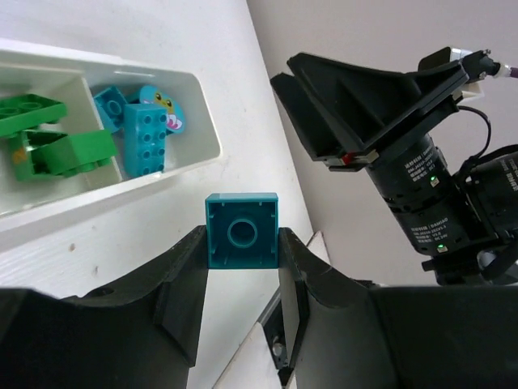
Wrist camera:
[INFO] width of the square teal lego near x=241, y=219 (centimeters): 3.1
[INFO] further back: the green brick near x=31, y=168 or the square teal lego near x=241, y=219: green brick
